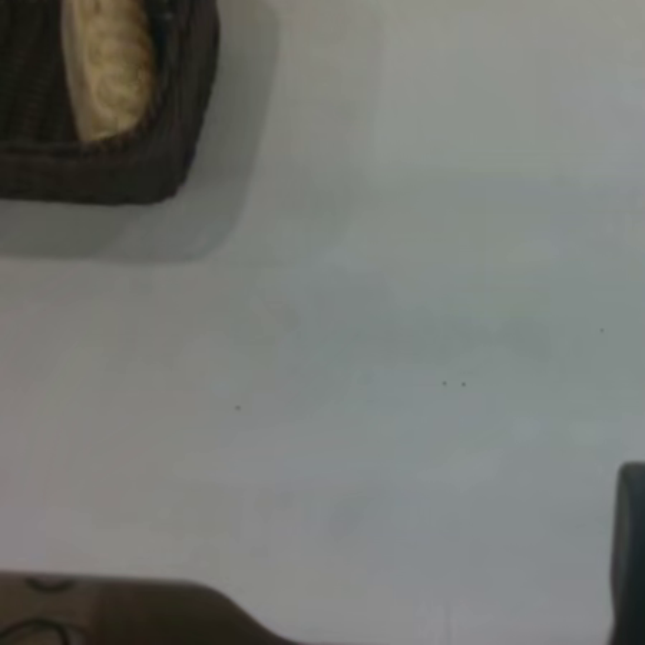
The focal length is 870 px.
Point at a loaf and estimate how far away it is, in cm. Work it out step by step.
Pixel: (108, 43)
Opposite edges: (63, 52), (151, 41)
Size in the image = √((151 - 63)² + (52 - 41)²) = 89 px
Actual size ≈ 5.1 cm
Distance from the camera = focal length · actual size / size in the image = 870 · 5.1 / 89 = 49.9 cm
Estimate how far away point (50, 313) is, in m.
0.479
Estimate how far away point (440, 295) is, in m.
0.473
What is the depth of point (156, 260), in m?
0.491
